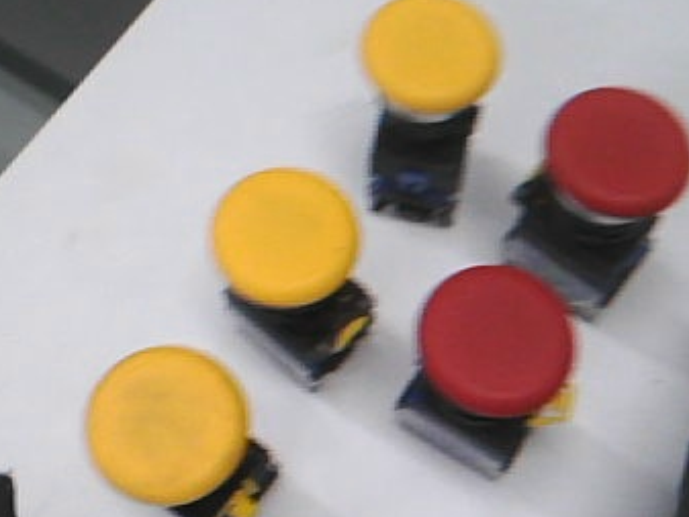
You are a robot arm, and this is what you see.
> To grasp the yellow button near 166,417, what opening width is needed? No need to be exact.
4 centimetres
> Estimate depth: the yellow button near 166,417. No need to be exact.
23 centimetres
> 7 centimetres of clearance, enough for the red button near 493,325?
yes
